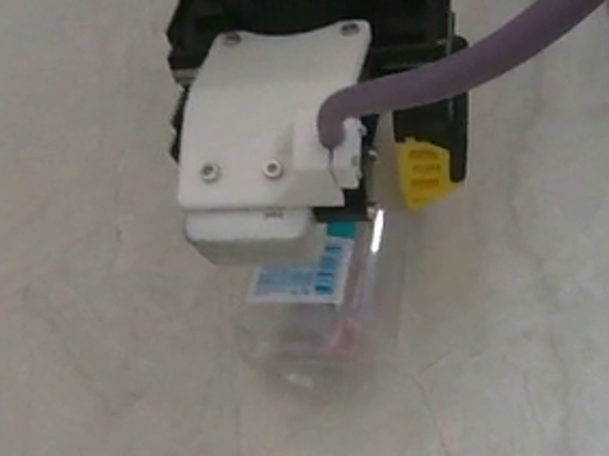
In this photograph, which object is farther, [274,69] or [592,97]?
[592,97]

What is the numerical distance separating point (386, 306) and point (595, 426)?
0.098 meters

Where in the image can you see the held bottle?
[317, 312]

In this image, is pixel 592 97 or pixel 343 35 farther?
pixel 592 97

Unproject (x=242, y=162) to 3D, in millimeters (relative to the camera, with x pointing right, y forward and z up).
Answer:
(-19, 258, 20)

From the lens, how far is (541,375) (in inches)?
13.48

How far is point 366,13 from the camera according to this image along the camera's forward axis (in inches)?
11.37

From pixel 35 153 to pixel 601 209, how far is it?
0.957ft

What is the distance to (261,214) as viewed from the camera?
0.254 m

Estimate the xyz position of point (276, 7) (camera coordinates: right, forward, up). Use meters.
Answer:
(-0.009, 0.277, 0.070)

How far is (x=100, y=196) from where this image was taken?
0.437 metres

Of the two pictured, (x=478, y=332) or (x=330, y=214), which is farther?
(x=478, y=332)

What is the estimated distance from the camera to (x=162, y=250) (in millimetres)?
410

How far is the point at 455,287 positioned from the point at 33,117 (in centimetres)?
25.9

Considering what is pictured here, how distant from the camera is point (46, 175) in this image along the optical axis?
452 millimetres

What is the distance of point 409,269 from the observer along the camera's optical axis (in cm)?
37.9

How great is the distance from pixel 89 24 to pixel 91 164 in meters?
0.107

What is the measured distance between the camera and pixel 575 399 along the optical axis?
335 mm
